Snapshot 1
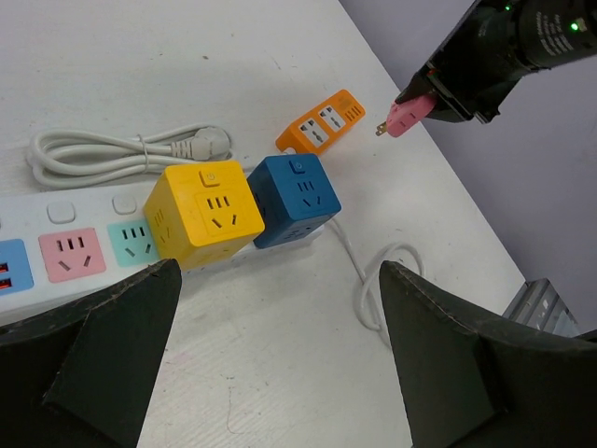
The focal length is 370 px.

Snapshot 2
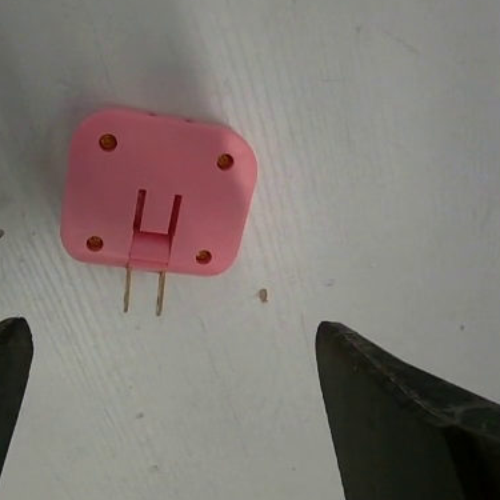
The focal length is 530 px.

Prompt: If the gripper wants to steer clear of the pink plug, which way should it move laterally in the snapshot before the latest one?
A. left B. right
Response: A

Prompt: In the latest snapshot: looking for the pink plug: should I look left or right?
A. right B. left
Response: B

